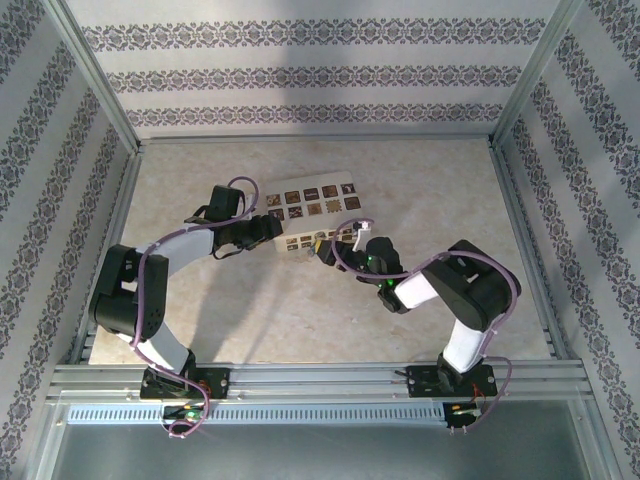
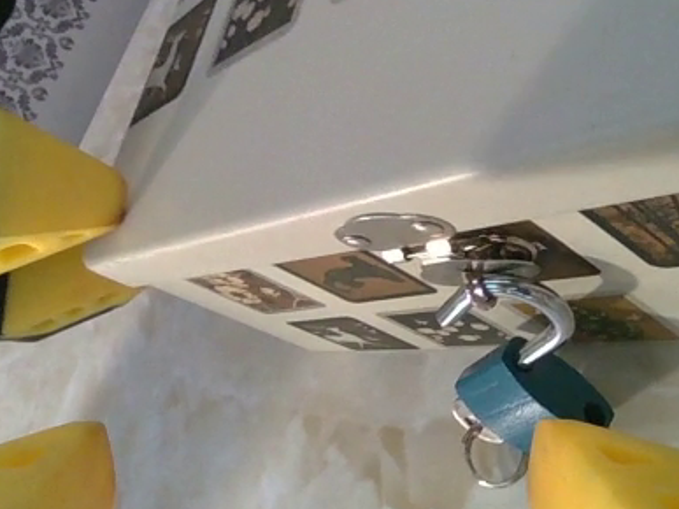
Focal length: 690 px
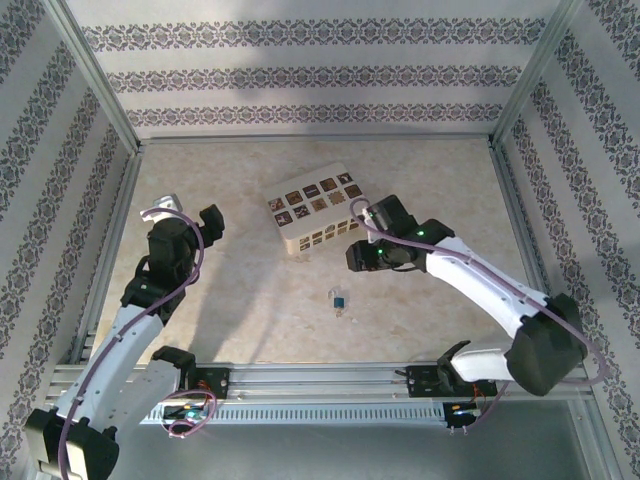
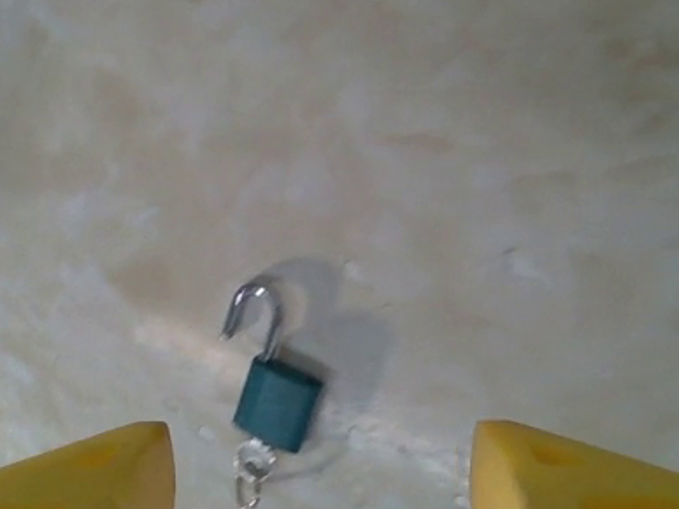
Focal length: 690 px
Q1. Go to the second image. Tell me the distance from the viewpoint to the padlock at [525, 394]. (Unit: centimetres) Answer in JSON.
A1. {"value_cm": 13.3}

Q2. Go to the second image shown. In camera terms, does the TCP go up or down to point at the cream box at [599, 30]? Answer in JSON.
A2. {"value": "up"}

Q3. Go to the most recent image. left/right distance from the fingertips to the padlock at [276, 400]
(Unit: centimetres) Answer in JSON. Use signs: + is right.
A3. {"right_cm": -1.4}

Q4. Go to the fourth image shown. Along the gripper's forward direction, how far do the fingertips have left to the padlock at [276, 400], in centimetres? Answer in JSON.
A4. {"value_cm": 10.2}

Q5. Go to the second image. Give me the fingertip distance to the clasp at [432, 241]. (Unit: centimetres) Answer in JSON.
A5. {"value_cm": 3.8}

